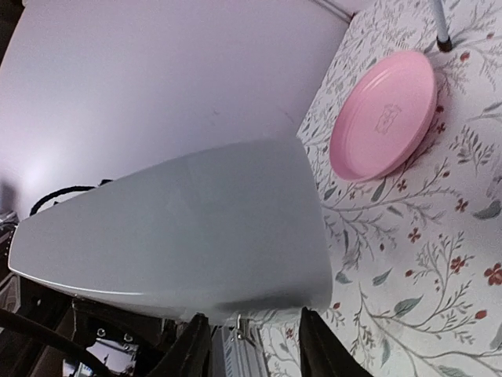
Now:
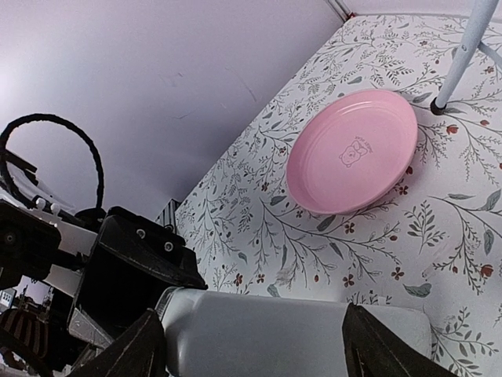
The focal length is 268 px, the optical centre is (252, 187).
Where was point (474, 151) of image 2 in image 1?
[490, 63]
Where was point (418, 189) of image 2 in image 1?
[454, 120]
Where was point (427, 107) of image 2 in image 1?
[437, 51]
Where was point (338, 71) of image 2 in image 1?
[355, 63]
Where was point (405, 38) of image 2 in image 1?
[402, 9]
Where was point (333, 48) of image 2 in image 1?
[346, 47]
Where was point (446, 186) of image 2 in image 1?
[478, 104]
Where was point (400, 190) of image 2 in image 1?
[438, 130]
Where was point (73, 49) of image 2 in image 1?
[113, 110]
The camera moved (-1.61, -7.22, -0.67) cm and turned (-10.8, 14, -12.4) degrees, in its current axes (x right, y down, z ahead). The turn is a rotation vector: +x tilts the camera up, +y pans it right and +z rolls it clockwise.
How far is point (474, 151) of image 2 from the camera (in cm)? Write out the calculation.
Match in image 1: (490, 63)
Lens distortion: too large to triangulate
Estimated depth ≈ 21.3 cm
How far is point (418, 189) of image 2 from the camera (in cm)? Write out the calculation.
Match in image 1: (454, 120)
Lens distortion: too large to triangulate
Estimated depth ≈ 24.9 cm
